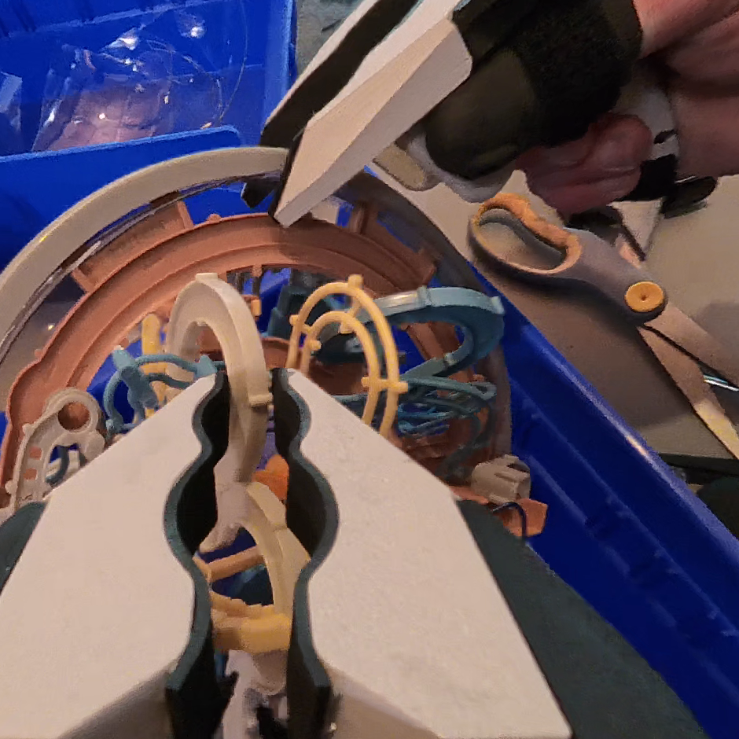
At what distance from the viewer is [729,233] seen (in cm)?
40.0

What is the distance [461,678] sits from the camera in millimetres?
68

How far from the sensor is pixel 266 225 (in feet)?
0.632

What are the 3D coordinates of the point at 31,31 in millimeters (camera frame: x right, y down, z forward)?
(-255, -249, 464)

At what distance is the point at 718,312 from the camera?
0.373 metres

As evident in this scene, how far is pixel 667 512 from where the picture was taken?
0.216m

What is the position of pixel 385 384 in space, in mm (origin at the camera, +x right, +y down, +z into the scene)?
(2, 5, 168)

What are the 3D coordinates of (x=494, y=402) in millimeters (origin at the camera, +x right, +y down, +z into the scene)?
(36, 12, 209)

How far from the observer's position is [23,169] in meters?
0.325

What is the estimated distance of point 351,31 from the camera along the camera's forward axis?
21.1 centimetres

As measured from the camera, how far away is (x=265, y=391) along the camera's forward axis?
0.137 metres

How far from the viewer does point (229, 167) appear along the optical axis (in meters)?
0.185
